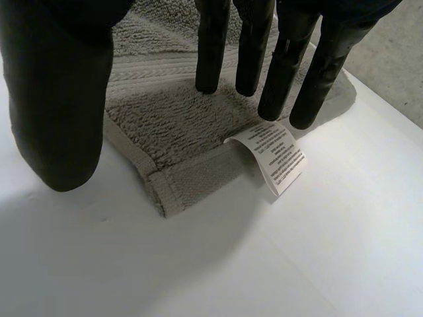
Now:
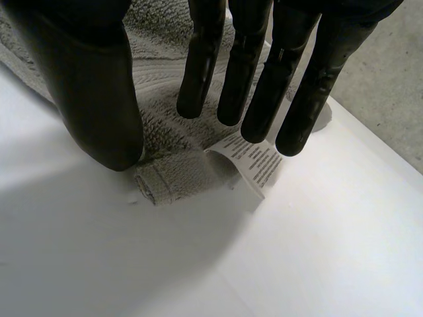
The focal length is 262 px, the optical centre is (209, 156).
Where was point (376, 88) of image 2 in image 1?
[403, 65]
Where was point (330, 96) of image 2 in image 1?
[354, 77]
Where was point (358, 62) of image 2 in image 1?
[384, 39]
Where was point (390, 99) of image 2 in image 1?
[418, 76]
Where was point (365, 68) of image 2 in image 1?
[392, 45]
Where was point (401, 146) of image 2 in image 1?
out of view
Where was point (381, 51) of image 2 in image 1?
[410, 26]
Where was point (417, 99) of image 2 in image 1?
out of view
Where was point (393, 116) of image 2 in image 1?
[422, 94]
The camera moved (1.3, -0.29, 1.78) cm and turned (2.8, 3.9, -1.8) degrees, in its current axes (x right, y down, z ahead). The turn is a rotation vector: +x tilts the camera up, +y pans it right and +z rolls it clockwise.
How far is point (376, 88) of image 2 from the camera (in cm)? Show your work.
In image 1: (403, 65)
Lens distortion: small
Corrected for the turn = (403, 65) rotated by (-2.8, -3.9, 1.8) degrees = (376, 88)
Disparity in x = 376 − 376 = 0 px, too small to triangulate
Depth by eye ≈ 50.6 cm
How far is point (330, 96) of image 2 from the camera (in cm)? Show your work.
In image 1: (354, 77)
Lens distortion: small
Corrected for the turn = (354, 77) rotated by (-2.8, -3.9, 1.8) degrees = (332, 97)
Disparity in x = 332 − 330 = 2 px, too small to triangulate
Depth by eye ≈ 55.0 cm
